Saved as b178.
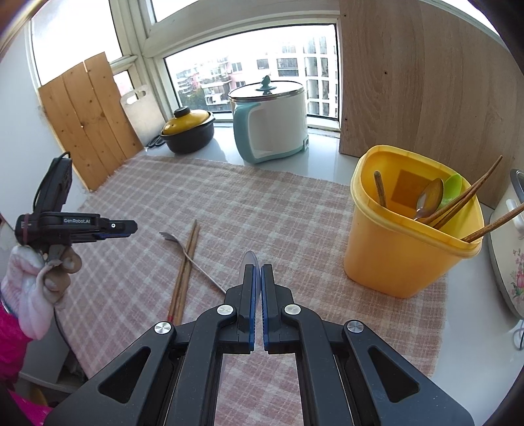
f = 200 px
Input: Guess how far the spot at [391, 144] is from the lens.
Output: 13.5 inches
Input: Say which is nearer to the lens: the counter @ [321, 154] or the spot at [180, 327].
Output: the spot at [180, 327]
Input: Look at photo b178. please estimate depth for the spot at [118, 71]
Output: 18.4 inches
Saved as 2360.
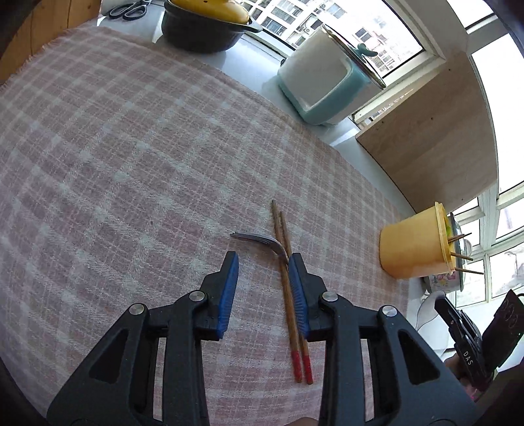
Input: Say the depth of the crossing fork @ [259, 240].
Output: 8.0 inches
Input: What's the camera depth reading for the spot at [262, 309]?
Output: 7.2 inches
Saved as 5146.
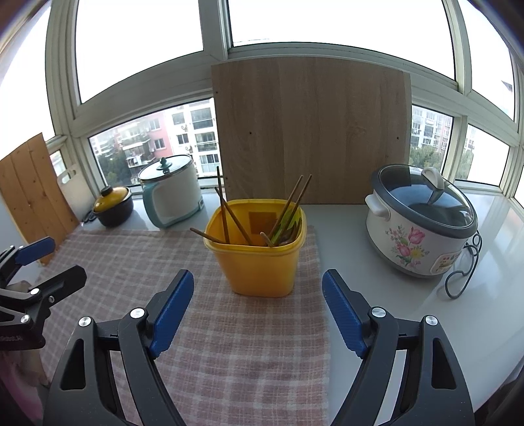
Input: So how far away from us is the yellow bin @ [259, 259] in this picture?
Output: 10.4 inches
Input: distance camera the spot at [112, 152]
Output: 26.2 inches
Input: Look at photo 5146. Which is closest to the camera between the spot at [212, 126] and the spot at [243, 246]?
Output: the spot at [243, 246]
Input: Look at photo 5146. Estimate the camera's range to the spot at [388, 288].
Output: 12.6 inches
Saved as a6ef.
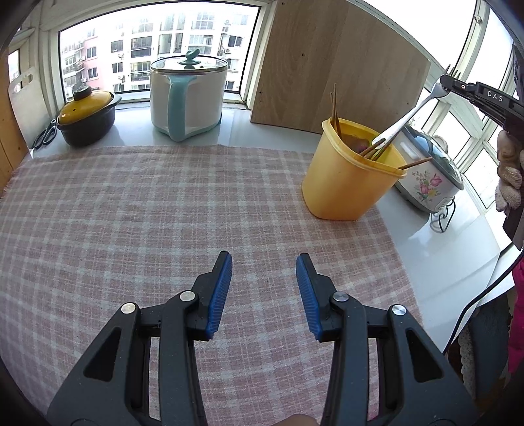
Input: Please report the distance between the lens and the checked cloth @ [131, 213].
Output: 10.1 inches
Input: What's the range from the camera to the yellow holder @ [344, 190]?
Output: 10.7 inches
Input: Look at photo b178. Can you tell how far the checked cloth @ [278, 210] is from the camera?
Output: 13.2 inches
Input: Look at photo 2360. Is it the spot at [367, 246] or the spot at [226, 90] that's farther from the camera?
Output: the spot at [367, 246]
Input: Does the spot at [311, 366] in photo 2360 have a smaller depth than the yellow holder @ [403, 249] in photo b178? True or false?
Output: false
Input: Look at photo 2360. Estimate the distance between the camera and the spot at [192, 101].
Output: 8.5 inches
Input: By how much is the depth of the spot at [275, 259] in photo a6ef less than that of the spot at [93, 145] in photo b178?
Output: 8.0 inches
